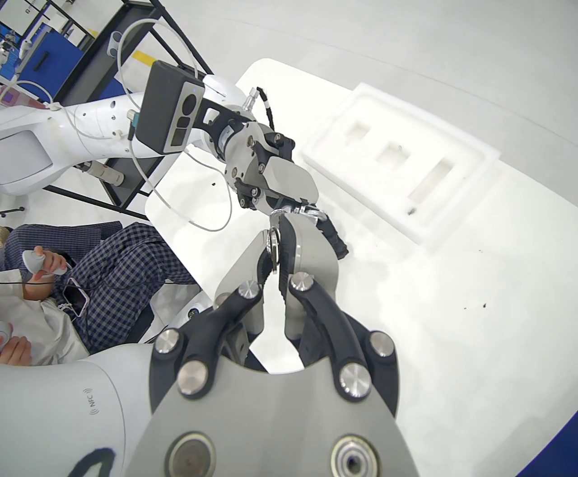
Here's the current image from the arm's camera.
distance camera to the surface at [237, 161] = 24.2 centimetres
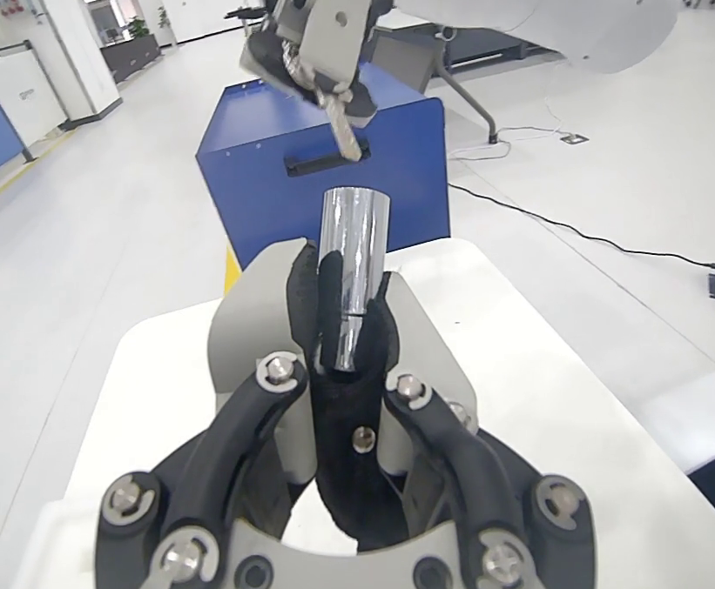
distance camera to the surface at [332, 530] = 37.6 centimetres
